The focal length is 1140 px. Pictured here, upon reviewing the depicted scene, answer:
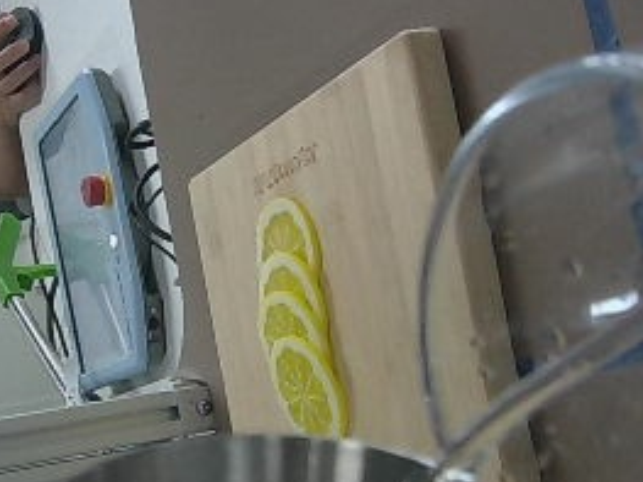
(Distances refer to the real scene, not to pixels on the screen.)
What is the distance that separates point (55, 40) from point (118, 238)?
1.079 ft

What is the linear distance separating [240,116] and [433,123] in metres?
0.20

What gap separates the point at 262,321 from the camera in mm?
576

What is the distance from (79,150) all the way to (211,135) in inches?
19.12

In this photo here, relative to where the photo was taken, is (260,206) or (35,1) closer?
(260,206)

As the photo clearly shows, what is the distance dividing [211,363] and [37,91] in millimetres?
741

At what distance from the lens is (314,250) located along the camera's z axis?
21.27 inches

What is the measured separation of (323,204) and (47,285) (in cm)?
81.7

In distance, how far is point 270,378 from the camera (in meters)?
0.60

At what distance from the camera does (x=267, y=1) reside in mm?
596

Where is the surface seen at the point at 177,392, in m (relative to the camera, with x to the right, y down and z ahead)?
(-0.088, 0.093, 0.688)

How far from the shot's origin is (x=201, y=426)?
68.3cm

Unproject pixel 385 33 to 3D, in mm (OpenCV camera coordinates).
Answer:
(27, -90, 506)

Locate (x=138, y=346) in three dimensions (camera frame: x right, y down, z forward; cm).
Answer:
(-16.9, 9.7, 104.1)

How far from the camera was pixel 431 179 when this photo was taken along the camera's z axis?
1.507 feet

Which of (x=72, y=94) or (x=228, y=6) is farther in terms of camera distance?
(x=72, y=94)

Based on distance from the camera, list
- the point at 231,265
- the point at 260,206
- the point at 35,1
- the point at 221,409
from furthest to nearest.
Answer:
the point at 35,1 > the point at 221,409 > the point at 231,265 > the point at 260,206

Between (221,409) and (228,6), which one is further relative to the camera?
(221,409)

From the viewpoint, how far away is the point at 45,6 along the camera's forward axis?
4.228ft

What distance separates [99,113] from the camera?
1.07m

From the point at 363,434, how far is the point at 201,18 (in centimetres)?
27.9

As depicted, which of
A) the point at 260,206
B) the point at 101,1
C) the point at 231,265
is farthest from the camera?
the point at 101,1

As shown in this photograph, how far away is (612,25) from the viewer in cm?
39.1
